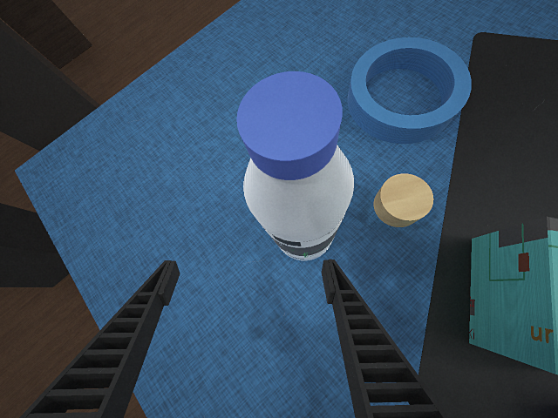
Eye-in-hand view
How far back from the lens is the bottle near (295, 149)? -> Maybe 67 millimeters.
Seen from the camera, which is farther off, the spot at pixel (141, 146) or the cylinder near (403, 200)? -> I'd go with the spot at pixel (141, 146).
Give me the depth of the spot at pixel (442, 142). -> The depth is 231 millimeters.
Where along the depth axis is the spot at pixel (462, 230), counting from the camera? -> Close to 206 millimeters.
